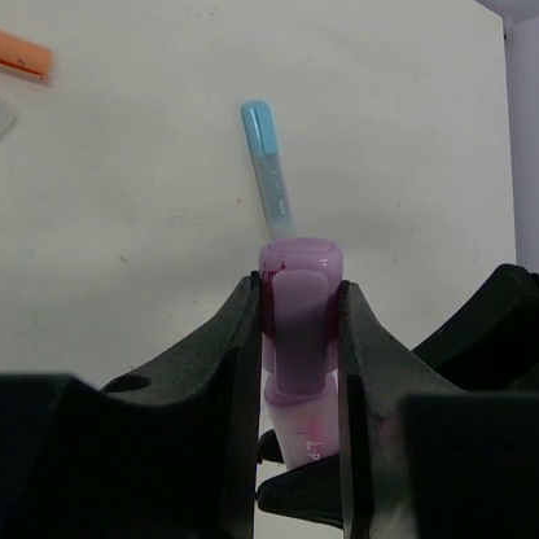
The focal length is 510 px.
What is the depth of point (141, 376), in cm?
7.8
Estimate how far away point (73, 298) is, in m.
0.326
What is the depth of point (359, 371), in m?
0.083
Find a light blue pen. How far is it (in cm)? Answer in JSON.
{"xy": [257, 117], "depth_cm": 41.8}
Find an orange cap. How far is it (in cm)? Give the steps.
Location: (0, 49)
Opposite edges: (3, 68), (15, 36)
Size in pixels = sqrt((15 - 3)^2 + (68 - 36)^2) = 34 px
True size: about 2.0 cm
Distance from the camera = focal length * true size / size in pixels = 510 * 2.0 / 34 = 30.0 cm
